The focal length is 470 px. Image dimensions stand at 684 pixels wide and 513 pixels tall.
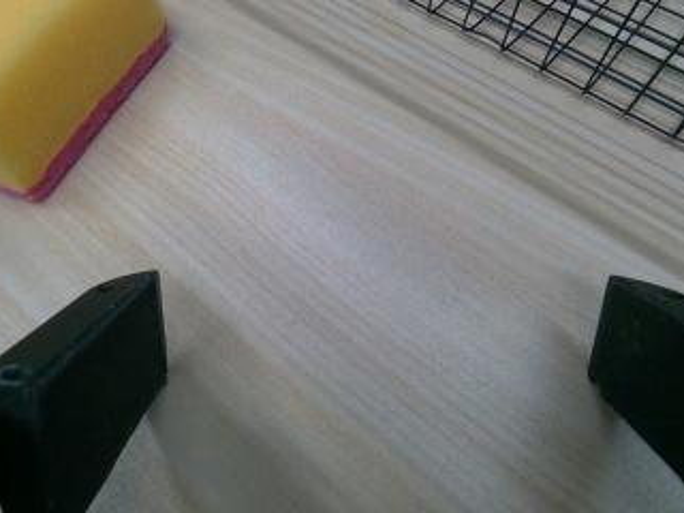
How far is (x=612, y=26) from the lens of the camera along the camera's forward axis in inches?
5.77

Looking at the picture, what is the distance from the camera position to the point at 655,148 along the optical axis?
0.125m

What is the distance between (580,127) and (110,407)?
130 millimetres

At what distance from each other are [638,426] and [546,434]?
0.067ft

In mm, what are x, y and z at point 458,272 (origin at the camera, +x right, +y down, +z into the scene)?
(27, 4, 108)

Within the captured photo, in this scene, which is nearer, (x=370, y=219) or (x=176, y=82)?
(x=370, y=219)

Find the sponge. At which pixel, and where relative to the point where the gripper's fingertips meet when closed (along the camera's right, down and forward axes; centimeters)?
(7, 82), offset (-7.8, -4.4, -1.5)

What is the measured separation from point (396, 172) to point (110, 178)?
0.075 m

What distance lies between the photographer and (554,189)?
0.390ft

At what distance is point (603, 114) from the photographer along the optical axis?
0.428 feet

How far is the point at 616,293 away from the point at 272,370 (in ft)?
0.217

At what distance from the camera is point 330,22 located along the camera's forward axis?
14.9 cm

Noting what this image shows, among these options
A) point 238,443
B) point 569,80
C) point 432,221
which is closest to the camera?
point 238,443

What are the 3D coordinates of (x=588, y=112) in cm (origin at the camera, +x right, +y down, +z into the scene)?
(6.9, -4.0, 13.1)

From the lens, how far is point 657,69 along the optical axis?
5.15 inches

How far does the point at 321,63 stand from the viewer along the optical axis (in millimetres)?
140

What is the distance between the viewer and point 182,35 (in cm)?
14.6

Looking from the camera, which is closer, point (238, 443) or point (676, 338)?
point (676, 338)
